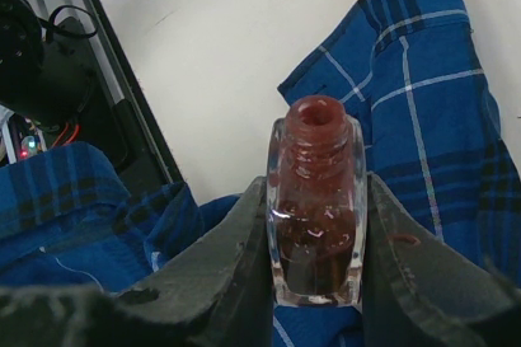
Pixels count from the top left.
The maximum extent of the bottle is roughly five centimetres.
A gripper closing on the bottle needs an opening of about two centimetres.
